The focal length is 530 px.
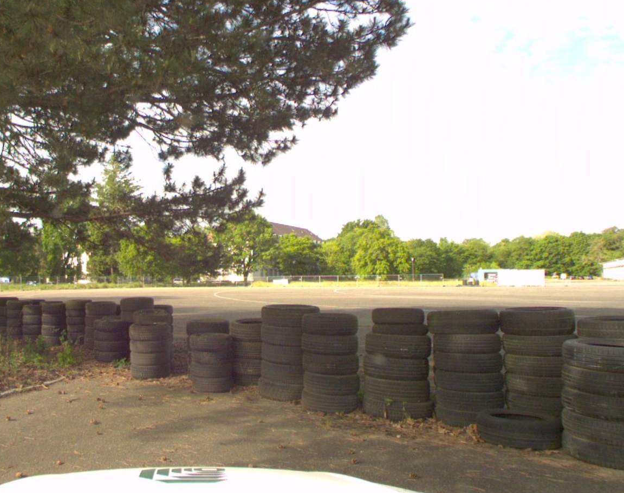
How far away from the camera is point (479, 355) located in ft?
18.8

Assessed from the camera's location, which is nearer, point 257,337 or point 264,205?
point 257,337

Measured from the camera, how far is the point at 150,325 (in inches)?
318

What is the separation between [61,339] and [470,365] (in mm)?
8279

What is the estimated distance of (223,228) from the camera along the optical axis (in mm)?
9955

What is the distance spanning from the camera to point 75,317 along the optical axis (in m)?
10.5

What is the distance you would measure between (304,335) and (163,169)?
18.4 ft

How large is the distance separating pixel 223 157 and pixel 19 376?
4842 millimetres

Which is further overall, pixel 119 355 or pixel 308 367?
pixel 119 355

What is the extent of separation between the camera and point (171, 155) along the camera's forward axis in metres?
12.0

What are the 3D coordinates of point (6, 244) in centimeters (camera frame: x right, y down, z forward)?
(-766, -9, 1183)

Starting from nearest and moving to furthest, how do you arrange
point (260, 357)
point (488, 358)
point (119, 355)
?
point (488, 358) < point (260, 357) < point (119, 355)

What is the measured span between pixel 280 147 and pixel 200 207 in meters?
1.87

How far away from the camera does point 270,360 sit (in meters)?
6.67

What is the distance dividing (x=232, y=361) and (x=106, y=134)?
172 inches

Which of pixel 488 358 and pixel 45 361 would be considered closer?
pixel 488 358

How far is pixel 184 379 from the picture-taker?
296 inches

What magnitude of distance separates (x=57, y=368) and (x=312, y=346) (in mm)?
4408

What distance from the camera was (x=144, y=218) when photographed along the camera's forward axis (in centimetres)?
1087

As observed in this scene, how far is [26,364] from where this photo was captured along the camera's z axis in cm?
729

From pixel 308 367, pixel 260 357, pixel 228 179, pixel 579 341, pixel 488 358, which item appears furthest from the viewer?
pixel 228 179

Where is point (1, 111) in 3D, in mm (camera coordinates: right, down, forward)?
(-2056, -901, 3135)

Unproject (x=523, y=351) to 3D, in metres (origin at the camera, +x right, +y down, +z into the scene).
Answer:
(1.90, 1.00, 5.67)
